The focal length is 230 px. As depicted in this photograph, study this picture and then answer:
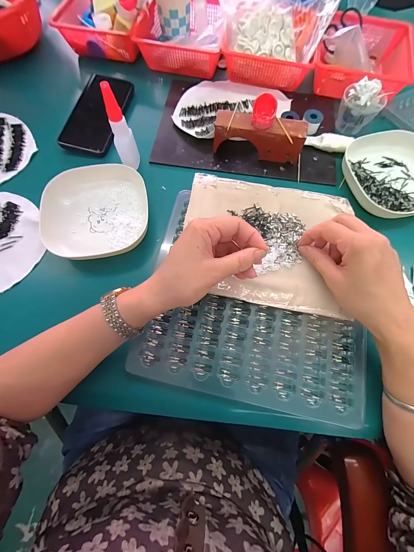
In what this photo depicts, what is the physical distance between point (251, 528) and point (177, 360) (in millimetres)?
172

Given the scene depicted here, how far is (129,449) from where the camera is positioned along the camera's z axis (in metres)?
0.325

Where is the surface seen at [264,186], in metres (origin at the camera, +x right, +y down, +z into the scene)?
(0.084, -0.131, 0.342)

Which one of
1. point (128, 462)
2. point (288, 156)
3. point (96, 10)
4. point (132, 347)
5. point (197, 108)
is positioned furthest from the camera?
point (96, 10)

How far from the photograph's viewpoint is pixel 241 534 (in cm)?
21.0

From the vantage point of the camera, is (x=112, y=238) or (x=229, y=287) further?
(x=112, y=238)

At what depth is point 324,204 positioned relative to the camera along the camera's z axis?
0.327 meters

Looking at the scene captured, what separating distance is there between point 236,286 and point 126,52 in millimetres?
478

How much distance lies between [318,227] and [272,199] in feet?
0.299

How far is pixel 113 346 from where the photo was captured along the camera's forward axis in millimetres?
259

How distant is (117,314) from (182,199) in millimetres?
200

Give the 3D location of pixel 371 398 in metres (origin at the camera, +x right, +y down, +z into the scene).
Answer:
(0.185, 0.138, 0.260)

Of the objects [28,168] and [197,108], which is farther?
[197,108]

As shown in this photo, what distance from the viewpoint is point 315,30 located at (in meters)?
0.395

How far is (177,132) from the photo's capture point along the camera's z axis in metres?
0.391

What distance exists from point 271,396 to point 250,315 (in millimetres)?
92

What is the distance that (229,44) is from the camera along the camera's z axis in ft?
1.305

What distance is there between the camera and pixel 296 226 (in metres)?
0.314

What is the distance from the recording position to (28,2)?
16.69 inches

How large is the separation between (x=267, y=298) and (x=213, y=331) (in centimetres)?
7.8

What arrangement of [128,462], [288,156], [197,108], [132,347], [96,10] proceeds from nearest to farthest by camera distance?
[132,347], [128,462], [288,156], [197,108], [96,10]

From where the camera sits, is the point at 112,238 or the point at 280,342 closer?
the point at 280,342

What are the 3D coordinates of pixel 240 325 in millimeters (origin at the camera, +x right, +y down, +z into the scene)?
(42, 62, 289)
